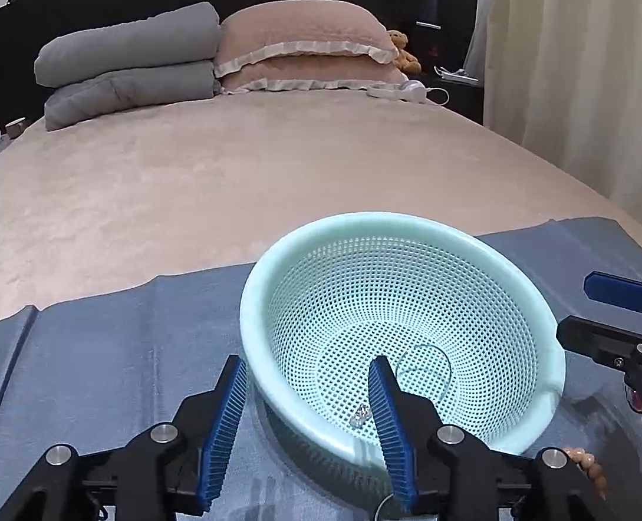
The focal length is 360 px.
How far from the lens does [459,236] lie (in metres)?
0.28

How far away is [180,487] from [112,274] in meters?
0.34

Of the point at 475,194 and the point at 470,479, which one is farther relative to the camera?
the point at 475,194

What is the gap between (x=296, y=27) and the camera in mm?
1065

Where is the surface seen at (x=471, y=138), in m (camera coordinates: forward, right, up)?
(0.834, 0.384, 0.312)

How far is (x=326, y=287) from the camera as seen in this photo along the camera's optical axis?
28.8 cm

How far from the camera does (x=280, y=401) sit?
0.523 feet

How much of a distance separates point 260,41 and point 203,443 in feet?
4.18

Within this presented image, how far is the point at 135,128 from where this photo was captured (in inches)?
31.47

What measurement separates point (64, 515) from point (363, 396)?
0.729 feet

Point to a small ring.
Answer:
(358,414)

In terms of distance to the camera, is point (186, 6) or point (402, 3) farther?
point (402, 3)

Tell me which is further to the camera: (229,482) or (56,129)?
(56,129)

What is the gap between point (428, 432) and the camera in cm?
8.0

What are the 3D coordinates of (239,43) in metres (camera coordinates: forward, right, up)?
(1.056, -0.268, 0.740)

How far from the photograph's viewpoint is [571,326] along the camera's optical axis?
153mm

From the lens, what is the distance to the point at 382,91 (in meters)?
1.09

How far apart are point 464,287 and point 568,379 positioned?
13.6 cm
